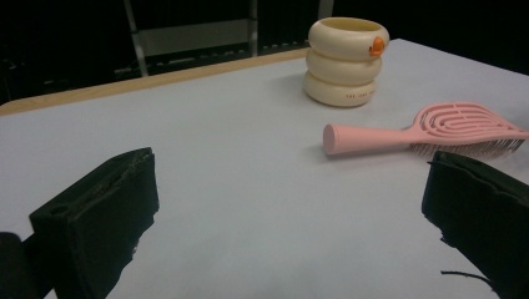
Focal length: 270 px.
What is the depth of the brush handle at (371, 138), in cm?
28.8
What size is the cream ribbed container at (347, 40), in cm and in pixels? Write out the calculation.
Actual span ≈ 13.0 cm
Opposite edges: (341, 106), (350, 17)
Apparent span = sqrt((350 - 341)^2 + (106 - 17)^2) = 89 px
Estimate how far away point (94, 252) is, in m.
0.060
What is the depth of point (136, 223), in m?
0.076
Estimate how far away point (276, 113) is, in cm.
35.8
